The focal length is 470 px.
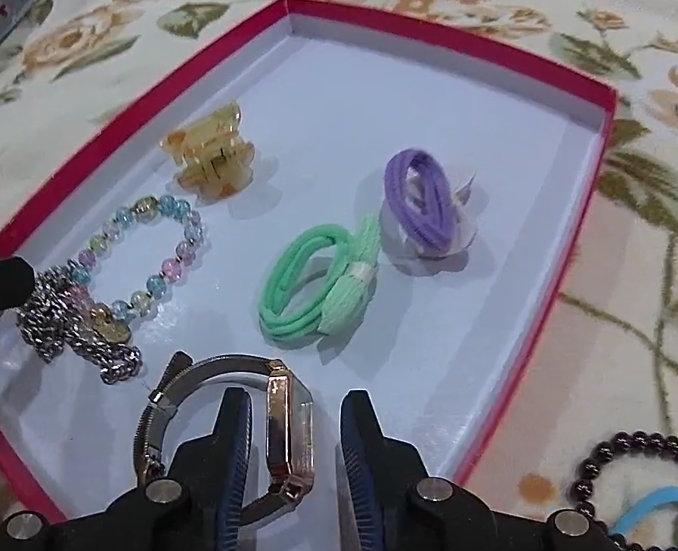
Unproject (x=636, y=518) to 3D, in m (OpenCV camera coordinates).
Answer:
(0.097, 0.075, 0.111)

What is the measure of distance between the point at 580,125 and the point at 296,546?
0.749 ft

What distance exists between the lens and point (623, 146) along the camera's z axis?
20.6cm

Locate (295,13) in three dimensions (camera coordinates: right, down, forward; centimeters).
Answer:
(-2.5, -17.2, 27.1)

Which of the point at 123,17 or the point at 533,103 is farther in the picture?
the point at 123,17

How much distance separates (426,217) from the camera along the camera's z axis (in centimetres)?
17.1

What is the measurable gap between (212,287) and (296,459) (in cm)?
8.5

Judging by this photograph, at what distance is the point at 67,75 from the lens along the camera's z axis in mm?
351

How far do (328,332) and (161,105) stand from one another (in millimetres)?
160

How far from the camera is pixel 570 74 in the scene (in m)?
0.202

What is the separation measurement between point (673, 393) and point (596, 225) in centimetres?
8.1

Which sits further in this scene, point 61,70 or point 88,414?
point 61,70

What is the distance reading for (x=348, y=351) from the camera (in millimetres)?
162

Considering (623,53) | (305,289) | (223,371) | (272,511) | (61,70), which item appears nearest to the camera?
(272,511)

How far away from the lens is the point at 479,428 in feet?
0.453

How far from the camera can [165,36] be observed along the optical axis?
349mm

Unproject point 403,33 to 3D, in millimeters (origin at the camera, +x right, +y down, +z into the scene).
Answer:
(40, -140, 243)

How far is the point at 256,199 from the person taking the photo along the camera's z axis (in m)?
0.206

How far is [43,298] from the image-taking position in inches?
7.09

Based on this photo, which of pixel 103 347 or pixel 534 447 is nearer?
pixel 534 447

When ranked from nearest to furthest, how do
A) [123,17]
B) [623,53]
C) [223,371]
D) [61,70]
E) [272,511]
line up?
[272,511] < [223,371] < [623,53] < [61,70] < [123,17]

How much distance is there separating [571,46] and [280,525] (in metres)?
0.309

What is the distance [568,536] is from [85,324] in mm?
184
